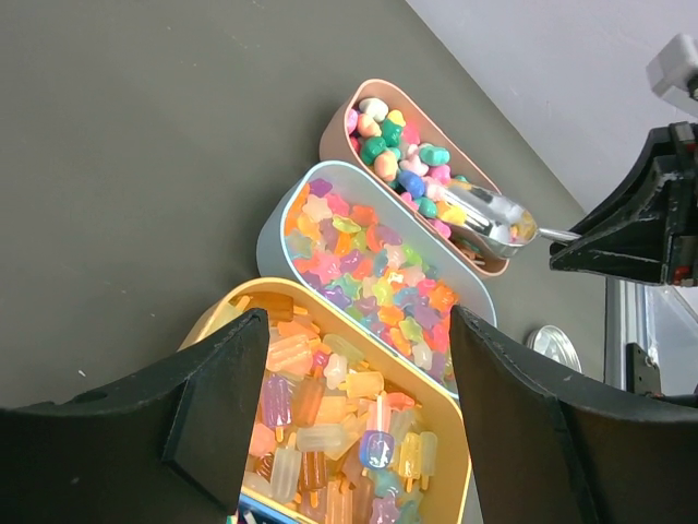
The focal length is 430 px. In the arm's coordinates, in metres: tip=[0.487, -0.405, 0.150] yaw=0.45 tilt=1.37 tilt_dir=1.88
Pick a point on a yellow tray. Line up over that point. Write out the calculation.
Yellow tray: pixel (444, 497)
Spot straight below the gripper: (236, 374)
Offset right in the picture ≈ 0.137 m
Offset up in the picture ≈ -0.063 m
Picture right, in the arm's axes = (cos(yaw), sin(yaw)) = (cos(0.45), sin(0.45)) = (0.900, 0.435)
Picture up, in the arm's axes = (-sin(yaw), cos(yaw)) = (-0.435, 0.900)
Move = offset right × picture right + offset up × picture up = 0.137 × (0.900, 0.435) + (-0.063) × (-0.435, 0.900) = (0.151, 0.003) m
Target = tip + move = (0.487, -0.405) + (0.151, 0.003) = (0.638, -0.402) m
Length of the move = √(0.151² + 0.003²) = 0.151 m
Lined up before the move (within 0.02 m)? 0.151 ≥ 0.02, so no
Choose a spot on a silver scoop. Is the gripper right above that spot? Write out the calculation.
Silver scoop: pixel (505, 228)
Spot straight below the gripper: (236, 374)
Offset right in the picture ≈ 0.191 m
Offset up in the picture ≈ 0.132 m
Picture right, in the arm's axes = (cos(yaw), sin(yaw)) = (cos(0.45), sin(0.45)) = (0.900, 0.435)
Picture up, in the arm's axes = (-sin(yaw), cos(yaw)) = (-0.435, 0.900)
Move = offset right × picture right + offset up × picture up = 0.191 × (0.900, 0.435) + 0.132 × (-0.435, 0.900) = (0.114, 0.202) m
Target = tip + move = (0.487, -0.405) + (0.114, 0.202) = (0.601, -0.203) m
Length of the move = √(0.114² + 0.202²) = 0.232 m
Lined up (within 0.02 m)? 0.232 ≥ 0.02, so no
